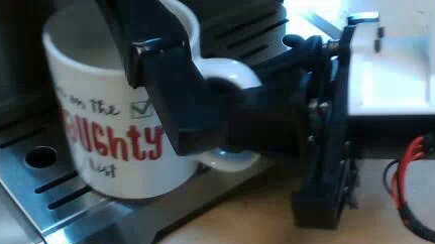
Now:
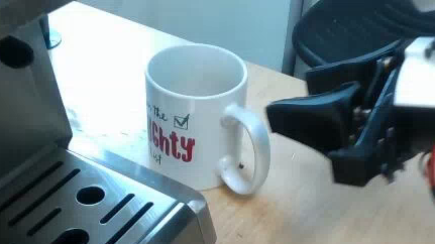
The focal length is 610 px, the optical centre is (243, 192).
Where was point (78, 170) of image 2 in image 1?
[286, 21]
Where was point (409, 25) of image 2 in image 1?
out of view
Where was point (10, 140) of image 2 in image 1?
out of view
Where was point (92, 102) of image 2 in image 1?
out of view
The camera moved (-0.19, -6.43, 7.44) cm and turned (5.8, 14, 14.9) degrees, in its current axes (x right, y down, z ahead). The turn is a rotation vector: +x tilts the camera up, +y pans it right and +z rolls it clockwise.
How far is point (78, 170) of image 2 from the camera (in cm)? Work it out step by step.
In image 1: (286, 21)
Lens distortion: small
Without the rotation = (286, 21) rotated by (-5.8, -14, -14.9) degrees = (100, 97)
Parallax in y = 97 − 170 = -73 px
Pixels from centre = 97 − 192 = -95 px
Depth = (focal length × move down − pixels from centre × move ahead) ÷ parallax = (610 × (-6.43) − (-95) × 7.44) ÷ (-73) = (-3922.3 − (-706.8)) ÷ (-73) = -3215.5 ÷ (-73) = 44.0 cm
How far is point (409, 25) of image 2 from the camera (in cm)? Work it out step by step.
In image 1: out of view, so can't triangulate
Estimated depth ≈ 124.3 cm
